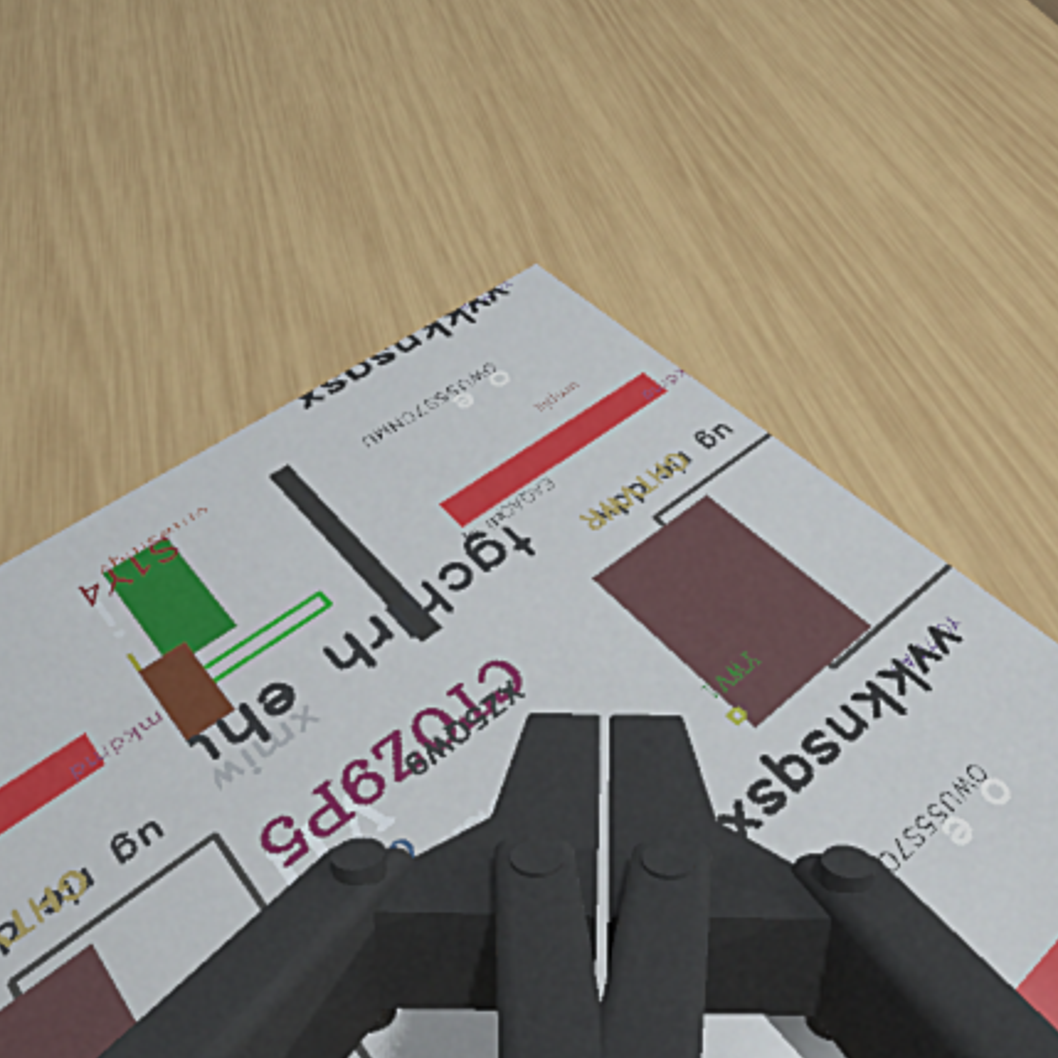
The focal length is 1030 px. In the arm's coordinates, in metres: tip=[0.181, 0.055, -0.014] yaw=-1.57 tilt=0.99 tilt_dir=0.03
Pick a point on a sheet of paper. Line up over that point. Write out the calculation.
Sheet of paper: at (607, 573)
Going straight down, the gripper lands at: (618, 953)
Gap right in the image ≈ -0.003 m
Gap up in the image ≈ 0.083 m
Image right, in the arm's axes = (cos(yaw), sin(yaw)) = (cos(-1.57), sin(-1.57)) = (0.001, -1.000)
Image up, in the arm's axes = (-sin(yaw), cos(yaw)) = (1.000, 0.001)
Move = gap right × image right + gap up × image up = -0.003 × (0.001, -1.000) + 0.083 × (1.000, 0.001) = (0.083, 0.003) m
Target = tip + move = (0.181, 0.055) + (0.083, 0.003) = (0.264, 0.058) m
Distance to move = √(0.083² + 0.003²) = 0.083 m
Lined up before the move (within 0.02 m)? 0.083 ≥ 0.02, so no
